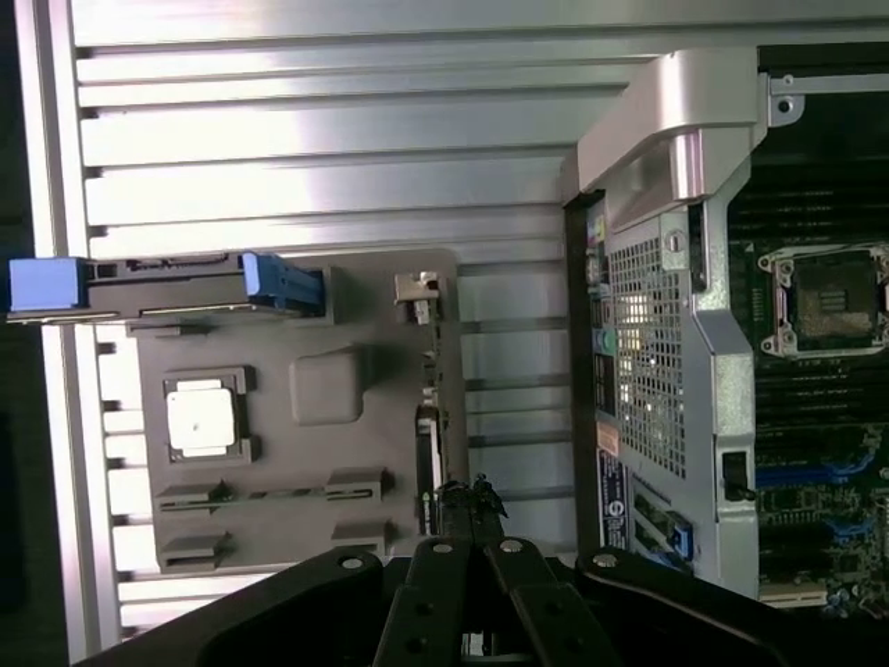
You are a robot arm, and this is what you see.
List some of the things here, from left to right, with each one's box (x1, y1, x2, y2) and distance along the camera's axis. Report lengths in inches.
1. silver computer case: [563, 49, 770, 596]; 10.1 in
2. green computer motherboard: [729, 164, 889, 618]; 14.3 in

